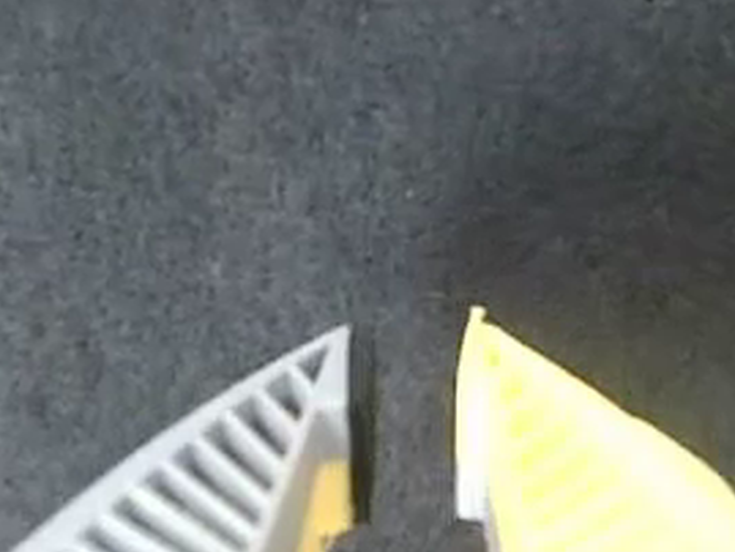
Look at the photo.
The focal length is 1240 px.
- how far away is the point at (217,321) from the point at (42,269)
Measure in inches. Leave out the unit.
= 0.8
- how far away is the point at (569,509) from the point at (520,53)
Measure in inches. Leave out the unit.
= 2.1
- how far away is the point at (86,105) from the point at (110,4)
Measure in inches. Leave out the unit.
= 0.5
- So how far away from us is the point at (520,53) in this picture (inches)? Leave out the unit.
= 5.2
